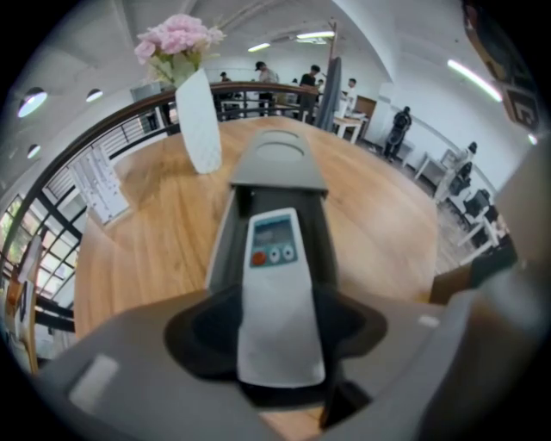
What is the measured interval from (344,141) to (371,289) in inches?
24.87

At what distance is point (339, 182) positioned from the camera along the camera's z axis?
0.944ft

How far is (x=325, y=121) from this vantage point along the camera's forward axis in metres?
0.989

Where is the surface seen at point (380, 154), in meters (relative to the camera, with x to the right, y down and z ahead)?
(2.894, -1.842, 2.797)

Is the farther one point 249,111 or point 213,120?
point 249,111

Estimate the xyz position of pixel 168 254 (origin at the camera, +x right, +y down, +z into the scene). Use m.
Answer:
(-0.153, 0.048, 0.151)

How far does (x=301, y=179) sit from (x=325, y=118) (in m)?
1.286

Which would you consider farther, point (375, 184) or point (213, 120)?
point (375, 184)

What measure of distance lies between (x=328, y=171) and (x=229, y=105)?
3.756 m

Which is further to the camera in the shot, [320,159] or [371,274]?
[320,159]

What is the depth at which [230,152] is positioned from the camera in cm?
34.2

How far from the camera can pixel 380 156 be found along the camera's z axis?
271.6 cm

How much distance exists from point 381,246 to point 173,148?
26.23 inches

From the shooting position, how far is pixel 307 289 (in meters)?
0.085

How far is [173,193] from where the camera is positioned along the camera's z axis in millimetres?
225

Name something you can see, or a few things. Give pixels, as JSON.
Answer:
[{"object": "remote control", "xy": [275, 285]}]

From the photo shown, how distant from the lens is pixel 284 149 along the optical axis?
8.60 inches

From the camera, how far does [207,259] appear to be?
0.155 metres
